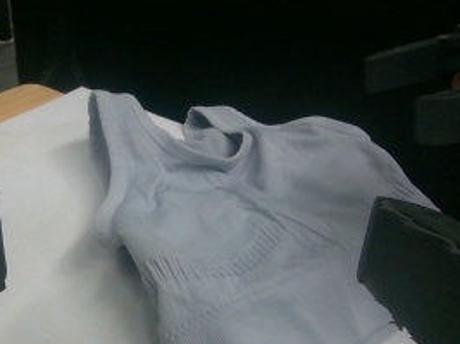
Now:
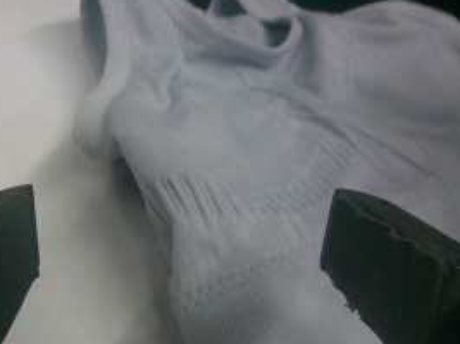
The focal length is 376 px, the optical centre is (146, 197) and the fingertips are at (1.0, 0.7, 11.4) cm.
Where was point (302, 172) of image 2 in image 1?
[245, 248]
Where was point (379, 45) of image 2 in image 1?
[307, 149]
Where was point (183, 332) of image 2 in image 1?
out of view
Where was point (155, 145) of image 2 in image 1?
[145, 238]
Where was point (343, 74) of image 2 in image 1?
[282, 173]
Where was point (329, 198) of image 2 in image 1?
[263, 265]
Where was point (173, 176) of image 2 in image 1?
[156, 257]
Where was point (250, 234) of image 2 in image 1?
[206, 291]
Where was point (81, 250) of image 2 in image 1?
[99, 312]
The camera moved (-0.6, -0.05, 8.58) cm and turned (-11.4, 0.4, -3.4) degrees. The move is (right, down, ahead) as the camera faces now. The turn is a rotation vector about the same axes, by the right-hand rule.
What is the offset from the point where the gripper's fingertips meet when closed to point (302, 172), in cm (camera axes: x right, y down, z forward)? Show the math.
Same point in image 1: (245, 248)
Lens distortion: small
With the camera's turn undone = (245, 248) rotated by (11.4, -0.4, 3.4) degrees = (240, 179)
Shift in x = 240 − 302 = -62 px
Pixels from centre = 240 − 146 = 94 px
Depth = (focal length × move right − pixels from centre × move ahead) / shift = (376 × (-0.6) − 94 × 8.58) / (-62) = (-225.6 − 806.52) / (-62) = -1032.12 / (-62) = 16.6 cm
Right of the camera = (x − centre x) × depth / focal length = (302 − 146) × 16.6 / 376 = 6.9 cm
Down from the camera = (y − centre y) × depth / focal length = (172 − 197) × 16.6 / 376 = -1.1 cm
From the fingertips = (right, down, depth) − fingertips = (6.9, -1.1, 16.6) − (1.0, 0.7, 11.4) = (5.9, -1.8, 5.2) cm
Would the fingertips close on that exact spot? no
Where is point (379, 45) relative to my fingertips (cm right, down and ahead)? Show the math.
Same point in image 1: (307, 149)
Lens distortion: small
With the camera's turn undone = (307, 149) rotated by (11.4, -0.4, 3.4) degrees = (316, 80)
Shift in x = 316 − 379 = -63 px
Pixels from centre = 316 − 146 = 170 px
Depth = (focal length × move right − pixels from centre × move ahead) / shift = (376 × (-0.6) − 170 × 8.58) / (-63) = (-225.6 − 1458.6) / (-63) = -1684.2 / (-63) = 26.7 cm
Right of the camera ≈ 16.7 cm
Down from the camera ≈ -11.0 cm
From the fingertips = (right, down, depth) − fingertips = (16.7, -11.0, 26.7) − (1.0, 0.7, 11.4) = (15.7, -11.7, 15.3) cm
Would the fingertips close on that exact spot? no
